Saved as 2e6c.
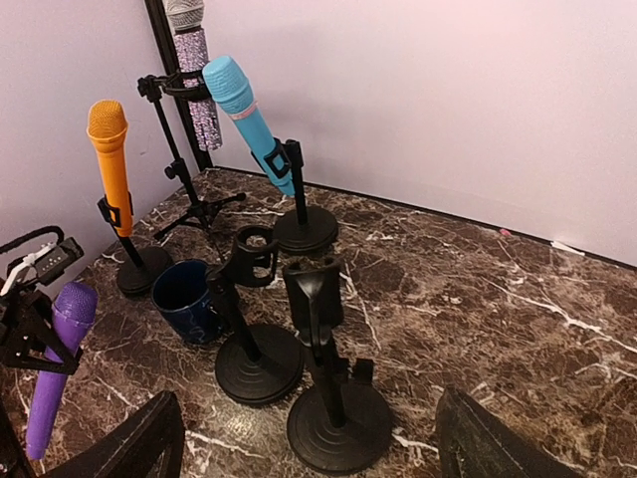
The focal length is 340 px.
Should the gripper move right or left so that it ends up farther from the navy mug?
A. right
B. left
A
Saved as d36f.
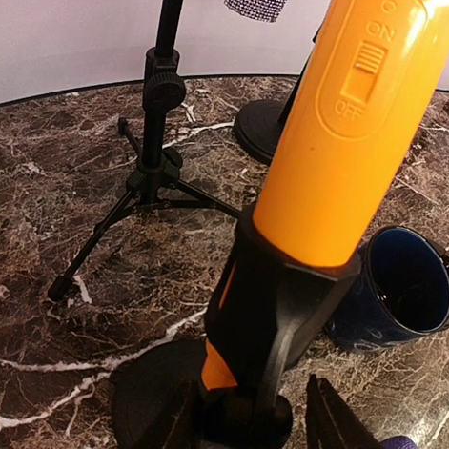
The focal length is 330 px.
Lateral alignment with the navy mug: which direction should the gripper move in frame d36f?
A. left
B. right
B
